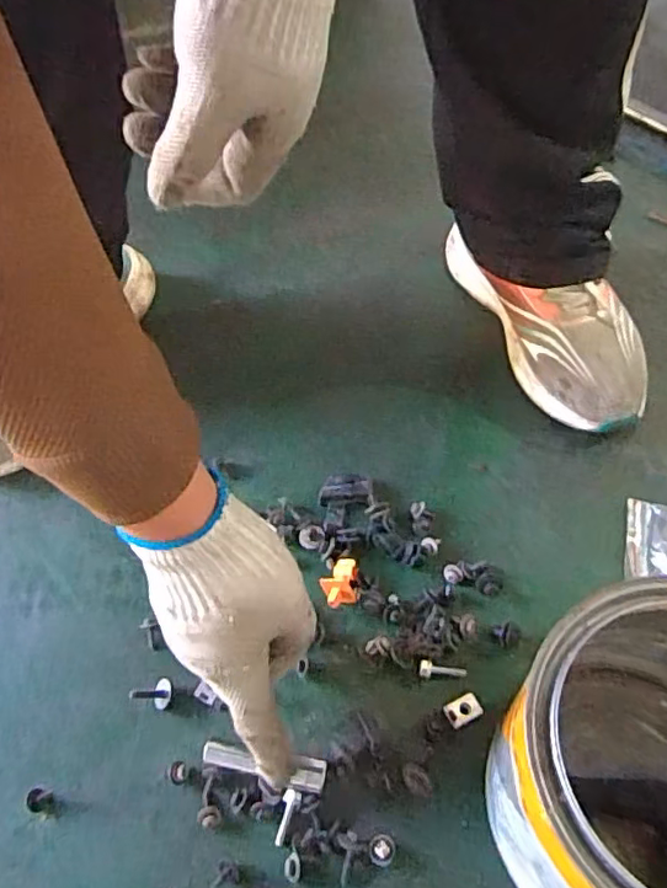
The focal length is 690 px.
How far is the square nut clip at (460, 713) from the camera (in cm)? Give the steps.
Edge pixels: (446, 720), (479, 701)
Real size ≈ 2.5 cm
Apparent size = sqrt((479 - 446)^2 + (720 - 701)^2) = 38 px
Distance from the camera = focal length * real size / apparent size = 690 * 2.5 / 38 = 45.4 cm
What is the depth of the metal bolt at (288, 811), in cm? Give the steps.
Edge pixels: (296, 790), (274, 845)
Real size ≈ 3.6 cm
Apparent size = sqrt((296 - 274)^2 + (845 - 790)^2) = 59 px
Distance from the camera = focal length * real size / apparent size = 690 * 3.6 / 59 = 42.1 cm
